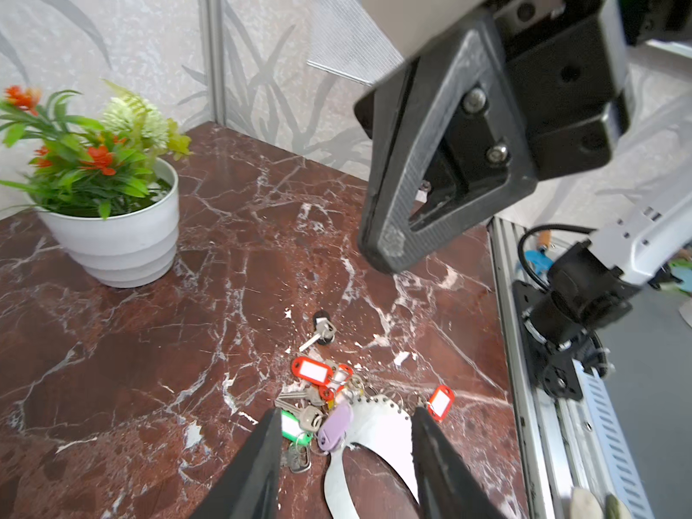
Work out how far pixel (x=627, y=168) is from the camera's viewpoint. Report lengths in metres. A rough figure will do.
approx. 0.58 m
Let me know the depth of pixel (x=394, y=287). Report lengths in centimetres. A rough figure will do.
approx. 47 cm
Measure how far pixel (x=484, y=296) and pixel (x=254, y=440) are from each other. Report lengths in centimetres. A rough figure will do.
approx. 50 cm
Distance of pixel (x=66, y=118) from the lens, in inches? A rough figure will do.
approx. 10 in
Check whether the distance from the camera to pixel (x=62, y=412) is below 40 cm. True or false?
true
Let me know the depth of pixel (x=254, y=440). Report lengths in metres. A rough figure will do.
approx. 0.08 m
